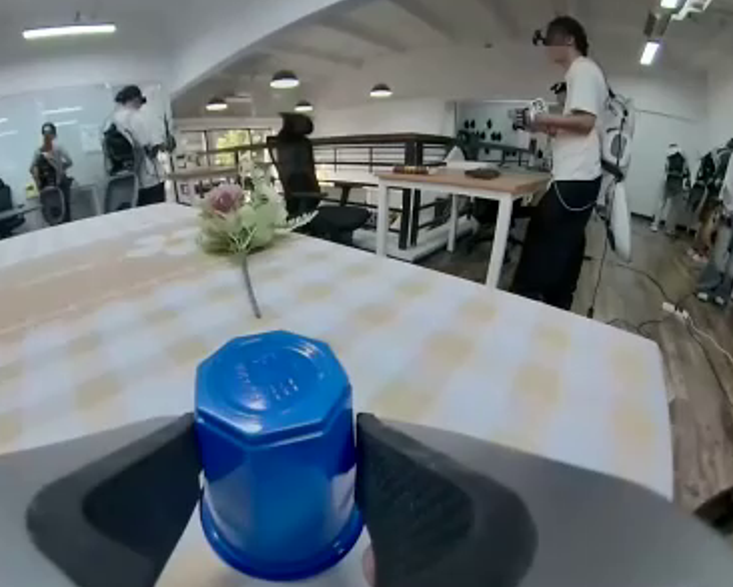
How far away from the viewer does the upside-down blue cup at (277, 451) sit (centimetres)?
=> 8.3 centimetres
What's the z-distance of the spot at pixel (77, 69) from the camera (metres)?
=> 2.231 metres
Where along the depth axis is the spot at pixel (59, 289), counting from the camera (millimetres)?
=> 259 millimetres
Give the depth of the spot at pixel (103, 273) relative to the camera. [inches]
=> 12.2 inches
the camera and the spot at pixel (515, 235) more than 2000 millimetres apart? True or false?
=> true
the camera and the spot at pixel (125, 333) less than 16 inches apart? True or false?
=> true
